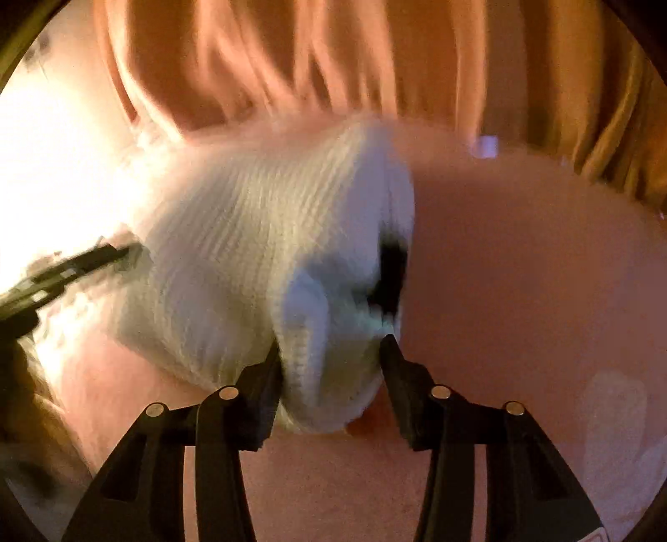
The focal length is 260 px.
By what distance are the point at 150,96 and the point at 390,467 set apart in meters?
0.678

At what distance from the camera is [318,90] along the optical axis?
1.169 ft

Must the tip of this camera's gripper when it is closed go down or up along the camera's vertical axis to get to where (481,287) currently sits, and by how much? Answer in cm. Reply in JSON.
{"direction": "up", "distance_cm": 3.2}

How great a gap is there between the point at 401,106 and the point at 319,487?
46.2 centimetres

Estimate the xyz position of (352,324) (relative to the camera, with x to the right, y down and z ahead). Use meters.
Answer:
(0.009, 0.019, 0.109)

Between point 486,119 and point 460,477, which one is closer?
point 460,477

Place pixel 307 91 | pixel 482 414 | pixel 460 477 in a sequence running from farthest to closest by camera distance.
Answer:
pixel 307 91 > pixel 482 414 > pixel 460 477

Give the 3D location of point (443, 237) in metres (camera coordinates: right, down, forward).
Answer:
(0.092, -0.036, 0.195)

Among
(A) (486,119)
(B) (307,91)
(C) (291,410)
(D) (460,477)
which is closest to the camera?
(D) (460,477)

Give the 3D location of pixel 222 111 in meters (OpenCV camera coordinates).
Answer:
(-0.220, -0.346, 0.415)

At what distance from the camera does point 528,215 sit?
194 millimetres

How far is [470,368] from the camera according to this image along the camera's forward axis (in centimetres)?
13.4

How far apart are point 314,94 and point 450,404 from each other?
475 millimetres

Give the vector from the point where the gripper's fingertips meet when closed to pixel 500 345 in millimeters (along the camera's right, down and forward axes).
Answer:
(109, 5, 8)

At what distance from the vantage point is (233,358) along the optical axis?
12.0cm

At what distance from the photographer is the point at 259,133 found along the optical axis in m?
0.388

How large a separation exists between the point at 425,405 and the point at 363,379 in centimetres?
4.3

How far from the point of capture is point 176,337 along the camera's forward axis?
117 mm

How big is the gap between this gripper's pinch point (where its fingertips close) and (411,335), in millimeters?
55

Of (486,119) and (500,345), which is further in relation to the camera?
(486,119)

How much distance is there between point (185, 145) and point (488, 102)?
0.557 m

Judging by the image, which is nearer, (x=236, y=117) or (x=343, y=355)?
(x=343, y=355)

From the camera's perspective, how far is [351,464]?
0.119m

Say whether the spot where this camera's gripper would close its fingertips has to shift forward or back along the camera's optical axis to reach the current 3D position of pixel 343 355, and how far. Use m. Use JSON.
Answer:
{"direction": "back", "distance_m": 0.024}

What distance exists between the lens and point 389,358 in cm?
9.6

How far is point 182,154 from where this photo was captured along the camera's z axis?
0.413 metres

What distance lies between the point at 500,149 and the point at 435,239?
0.726ft
